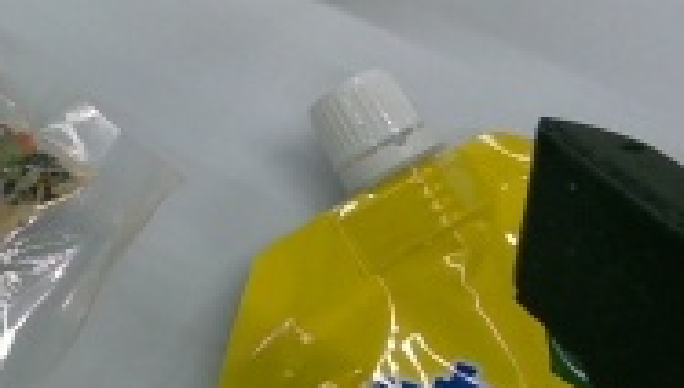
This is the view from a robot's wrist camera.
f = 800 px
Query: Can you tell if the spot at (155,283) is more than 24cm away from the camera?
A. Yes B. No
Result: B. No
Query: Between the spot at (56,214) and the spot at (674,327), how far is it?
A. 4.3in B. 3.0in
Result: A. 4.3in
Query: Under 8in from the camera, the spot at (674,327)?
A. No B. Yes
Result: B. Yes
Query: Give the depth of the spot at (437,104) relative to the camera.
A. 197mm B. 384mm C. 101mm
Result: A. 197mm
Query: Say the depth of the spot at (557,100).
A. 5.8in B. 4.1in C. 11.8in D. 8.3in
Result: D. 8.3in
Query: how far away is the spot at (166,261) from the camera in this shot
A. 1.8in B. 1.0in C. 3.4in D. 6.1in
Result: D. 6.1in
